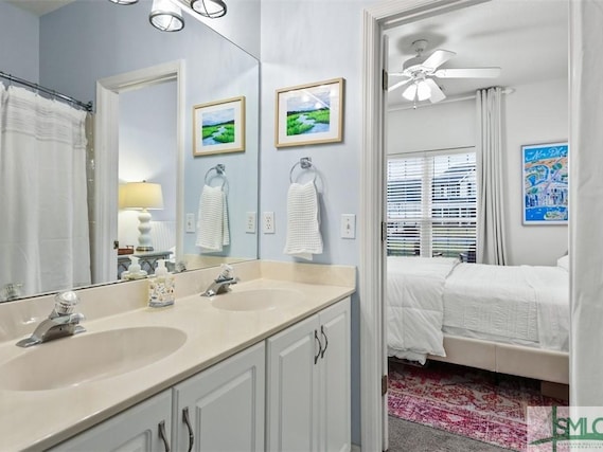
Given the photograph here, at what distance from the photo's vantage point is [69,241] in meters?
1.17

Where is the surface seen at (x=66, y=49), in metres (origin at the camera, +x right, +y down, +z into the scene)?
(-0.76, -0.57, 1.15)

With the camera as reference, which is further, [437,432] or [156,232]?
[437,432]

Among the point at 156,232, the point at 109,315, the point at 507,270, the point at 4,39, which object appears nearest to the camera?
the point at 4,39

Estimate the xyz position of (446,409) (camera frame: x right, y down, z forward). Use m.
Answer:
(0.88, 1.11, 2.19)

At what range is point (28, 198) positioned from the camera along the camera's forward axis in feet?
3.47

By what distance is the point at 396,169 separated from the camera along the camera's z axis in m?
5.11

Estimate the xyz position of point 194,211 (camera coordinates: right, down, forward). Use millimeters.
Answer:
(-521, -72, 1745)

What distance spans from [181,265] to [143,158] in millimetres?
490

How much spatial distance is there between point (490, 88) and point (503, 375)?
328 centimetres

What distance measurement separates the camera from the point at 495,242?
431 centimetres

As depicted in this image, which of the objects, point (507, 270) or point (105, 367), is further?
point (507, 270)

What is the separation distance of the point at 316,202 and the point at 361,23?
863 millimetres

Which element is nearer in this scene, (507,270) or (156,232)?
(156,232)

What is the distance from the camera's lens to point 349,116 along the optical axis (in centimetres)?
174

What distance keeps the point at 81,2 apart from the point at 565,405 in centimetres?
321

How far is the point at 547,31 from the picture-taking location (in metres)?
3.03

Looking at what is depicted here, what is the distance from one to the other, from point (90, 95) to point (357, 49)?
117 cm

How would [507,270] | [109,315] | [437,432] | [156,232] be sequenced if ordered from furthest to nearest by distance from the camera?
[507,270]
[437,432]
[156,232]
[109,315]

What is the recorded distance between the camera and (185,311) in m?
1.28

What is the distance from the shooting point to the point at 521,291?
2.35 metres

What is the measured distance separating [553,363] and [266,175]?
6.76 ft

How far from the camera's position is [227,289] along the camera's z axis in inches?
64.4
